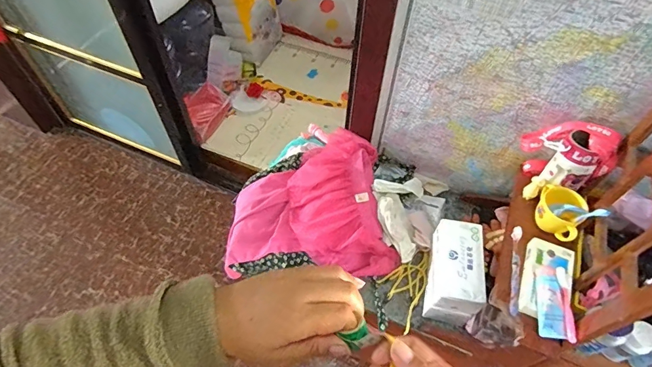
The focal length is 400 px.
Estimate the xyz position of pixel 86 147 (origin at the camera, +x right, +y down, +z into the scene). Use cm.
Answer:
(-125.2, -18.7, 207.9)

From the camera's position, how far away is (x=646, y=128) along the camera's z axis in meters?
0.73

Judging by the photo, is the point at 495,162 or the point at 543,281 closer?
the point at 543,281

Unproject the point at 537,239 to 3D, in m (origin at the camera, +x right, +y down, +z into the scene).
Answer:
(0.438, 0.116, 0.824)

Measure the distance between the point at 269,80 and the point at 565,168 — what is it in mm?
1675

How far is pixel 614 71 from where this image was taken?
712 millimetres

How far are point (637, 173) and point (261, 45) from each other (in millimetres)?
1887

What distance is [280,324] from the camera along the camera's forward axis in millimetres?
321

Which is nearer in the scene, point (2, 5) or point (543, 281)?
point (543, 281)

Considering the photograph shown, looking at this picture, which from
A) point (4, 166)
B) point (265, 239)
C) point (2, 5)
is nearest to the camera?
point (265, 239)

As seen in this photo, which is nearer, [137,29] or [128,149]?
[137,29]

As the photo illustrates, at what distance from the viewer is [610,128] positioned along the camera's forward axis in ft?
2.55

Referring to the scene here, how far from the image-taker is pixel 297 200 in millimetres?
1014

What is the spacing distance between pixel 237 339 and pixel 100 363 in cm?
11.2

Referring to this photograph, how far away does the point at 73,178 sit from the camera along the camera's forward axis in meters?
1.95

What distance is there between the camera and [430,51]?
83.0 cm

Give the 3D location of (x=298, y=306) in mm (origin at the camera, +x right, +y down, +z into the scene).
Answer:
(-22, 100, 325)

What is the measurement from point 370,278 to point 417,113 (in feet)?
1.37

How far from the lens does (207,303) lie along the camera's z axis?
335mm

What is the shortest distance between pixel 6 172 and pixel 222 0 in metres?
1.36

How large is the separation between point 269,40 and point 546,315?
1.97 m

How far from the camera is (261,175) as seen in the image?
3.595 feet

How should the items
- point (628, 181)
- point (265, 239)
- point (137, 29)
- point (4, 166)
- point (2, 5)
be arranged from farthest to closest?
point (4, 166)
point (2, 5)
point (137, 29)
point (265, 239)
point (628, 181)
